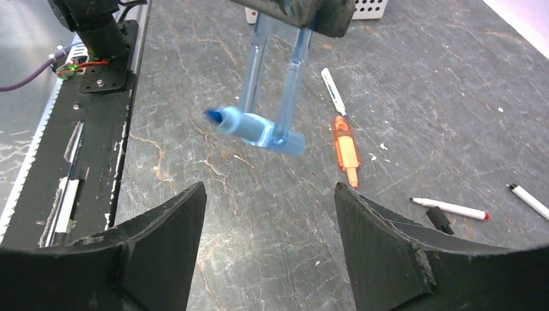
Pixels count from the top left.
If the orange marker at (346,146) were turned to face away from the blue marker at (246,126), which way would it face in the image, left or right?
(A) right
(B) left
(A)
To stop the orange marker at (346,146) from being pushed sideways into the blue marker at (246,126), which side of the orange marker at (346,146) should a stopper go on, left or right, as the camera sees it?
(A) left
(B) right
(A)
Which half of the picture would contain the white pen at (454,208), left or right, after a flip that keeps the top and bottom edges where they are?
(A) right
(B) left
(B)
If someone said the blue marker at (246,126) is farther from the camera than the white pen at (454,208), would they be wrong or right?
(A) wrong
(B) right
(A)
